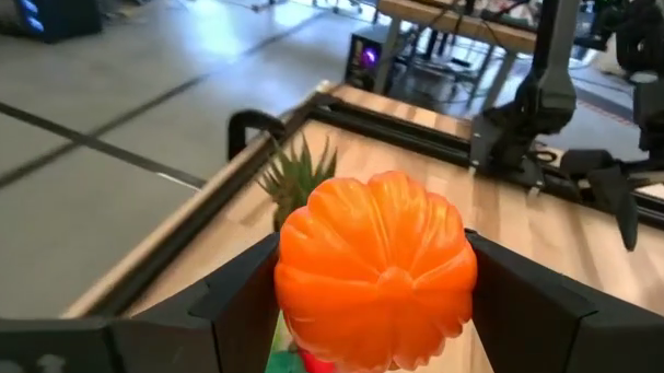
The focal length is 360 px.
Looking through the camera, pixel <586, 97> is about 370.0 centimetres away.
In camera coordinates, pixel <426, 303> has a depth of 7.7 centimetres.
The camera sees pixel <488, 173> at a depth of 60.5 centimetres.
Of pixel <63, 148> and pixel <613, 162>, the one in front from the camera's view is pixel <613, 162>.
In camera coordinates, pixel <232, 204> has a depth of 46.5 centimetres.
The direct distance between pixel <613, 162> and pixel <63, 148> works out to 226.7 centimetres.
